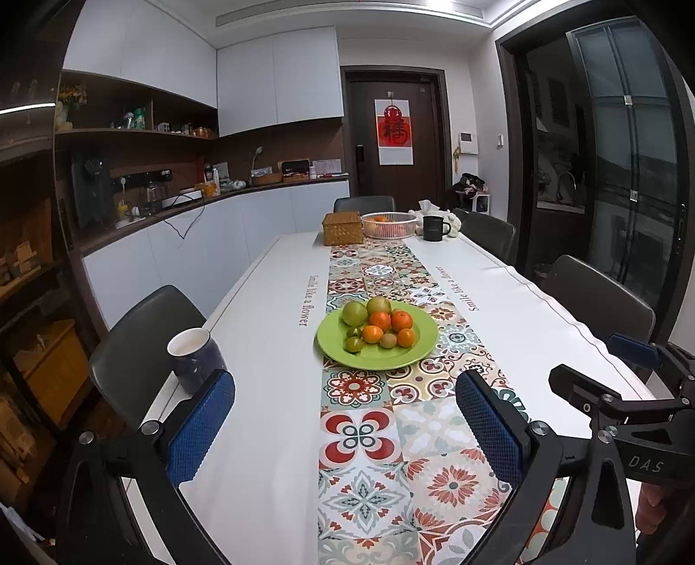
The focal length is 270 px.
The wicker box at (342,228) is how far from the camera? (Unit: m) Round it.
1.04 m

Say the depth of the dark blue mug at (195,359). (Unit: m) Round it.
0.33 m

What is the Euclidean distance between the wicker box at (342,228) and the dark blue mug at (195,359)? (Unit: m) Round it.
0.80 m

Tell me how far it is between the green plate at (383,359) and the white basket at (390,224). (Unit: m) Round it.
0.74 m

Which is at less depth: the green plate at (383,359) or the white basket at (390,224)?
the green plate

Am I right that the point at (440,148) is closer to the camera than the point at (297,113), or not?
no

Guess how far the black mug at (436,228) is from the lens. (Unit: m) Round it.
1.02 m

Is it the point at (342,149) or the point at (265,462) that's farther from the camera?
the point at (342,149)

